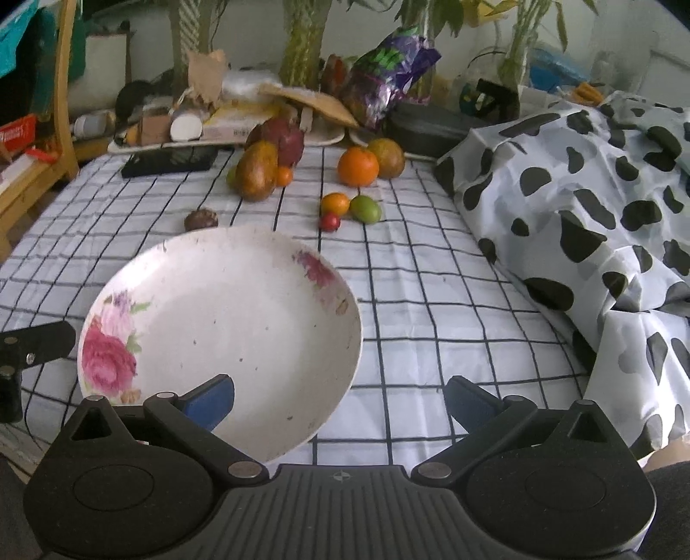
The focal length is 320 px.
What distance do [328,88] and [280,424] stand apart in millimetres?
886

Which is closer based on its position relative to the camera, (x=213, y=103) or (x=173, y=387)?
(x=173, y=387)

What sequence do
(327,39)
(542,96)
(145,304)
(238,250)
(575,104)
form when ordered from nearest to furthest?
(145,304), (238,250), (575,104), (542,96), (327,39)

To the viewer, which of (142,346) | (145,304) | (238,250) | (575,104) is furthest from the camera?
(575,104)

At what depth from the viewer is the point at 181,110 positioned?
1.364 ft

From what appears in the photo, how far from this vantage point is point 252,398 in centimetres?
19.5

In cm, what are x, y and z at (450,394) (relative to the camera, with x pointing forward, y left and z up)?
(12.2, -4.4, -3.8)

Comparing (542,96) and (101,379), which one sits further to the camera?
(542,96)

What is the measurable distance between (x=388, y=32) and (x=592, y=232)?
0.974 meters

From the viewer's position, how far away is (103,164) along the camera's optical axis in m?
0.395

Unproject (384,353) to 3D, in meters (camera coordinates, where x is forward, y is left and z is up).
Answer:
(0.235, -0.031, -0.040)

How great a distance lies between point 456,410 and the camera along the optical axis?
11.5cm

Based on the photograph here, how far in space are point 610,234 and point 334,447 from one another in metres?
0.385

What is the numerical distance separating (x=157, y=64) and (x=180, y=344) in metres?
1.133

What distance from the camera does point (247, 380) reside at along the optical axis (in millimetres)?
204

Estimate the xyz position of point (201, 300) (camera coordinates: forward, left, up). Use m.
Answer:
(0.241, 0.112, -0.001)

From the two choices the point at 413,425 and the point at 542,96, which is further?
the point at 542,96

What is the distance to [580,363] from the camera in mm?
245

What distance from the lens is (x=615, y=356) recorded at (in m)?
0.191

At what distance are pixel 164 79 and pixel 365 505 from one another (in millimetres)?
1017

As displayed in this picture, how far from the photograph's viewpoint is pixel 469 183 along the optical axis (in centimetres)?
38.4

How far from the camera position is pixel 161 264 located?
9.49 inches

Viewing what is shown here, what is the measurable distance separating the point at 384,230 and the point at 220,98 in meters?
0.420
